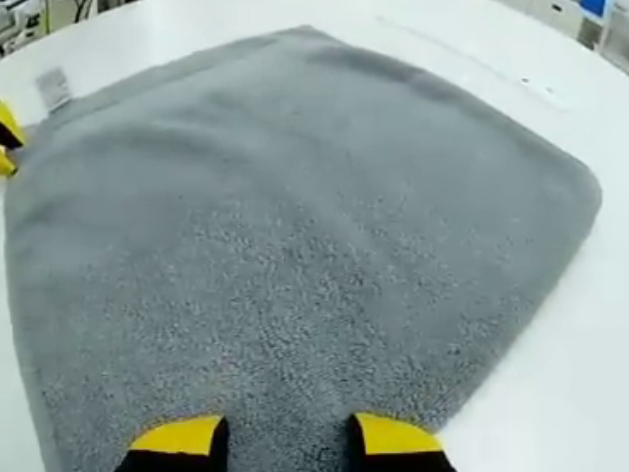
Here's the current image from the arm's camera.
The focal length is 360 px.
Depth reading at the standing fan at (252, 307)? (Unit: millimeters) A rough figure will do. I can't spot any standing fan.
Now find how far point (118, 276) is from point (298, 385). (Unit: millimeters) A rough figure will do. approx. 103 mm
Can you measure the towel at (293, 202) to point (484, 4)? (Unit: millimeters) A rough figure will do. approx. 868 mm
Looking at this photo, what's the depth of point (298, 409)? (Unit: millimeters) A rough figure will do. approx. 126 mm
